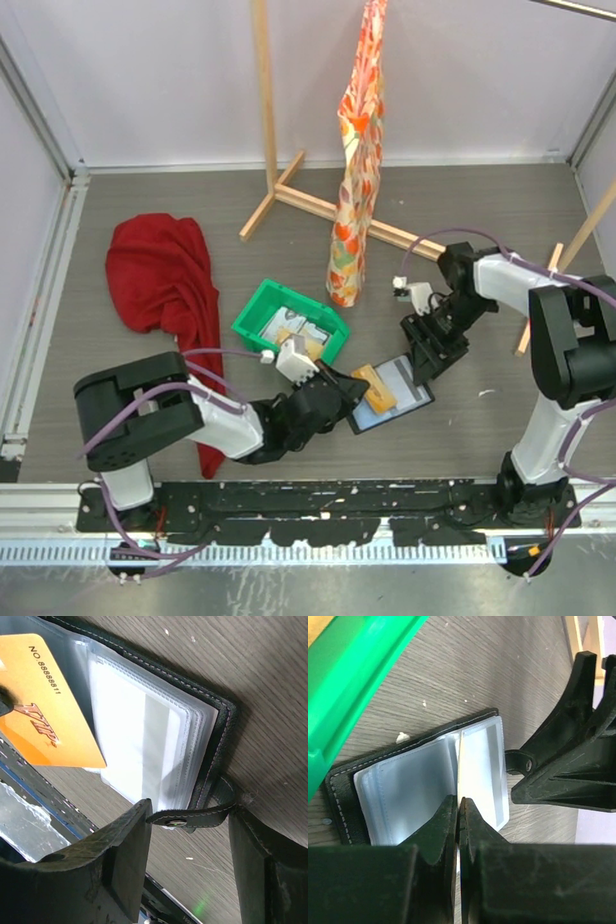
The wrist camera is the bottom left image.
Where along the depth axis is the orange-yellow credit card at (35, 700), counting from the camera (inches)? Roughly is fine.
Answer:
It's 6 inches away.
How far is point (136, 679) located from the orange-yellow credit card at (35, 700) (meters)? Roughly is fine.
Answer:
Just about 0.06 meters.
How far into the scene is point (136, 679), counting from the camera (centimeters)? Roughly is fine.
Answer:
12 centimeters from the camera.
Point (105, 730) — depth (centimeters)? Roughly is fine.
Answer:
It's about 15 centimeters away.
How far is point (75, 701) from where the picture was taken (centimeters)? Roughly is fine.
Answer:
About 14 centimeters from the camera.
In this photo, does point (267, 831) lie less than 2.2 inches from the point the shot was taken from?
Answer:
no
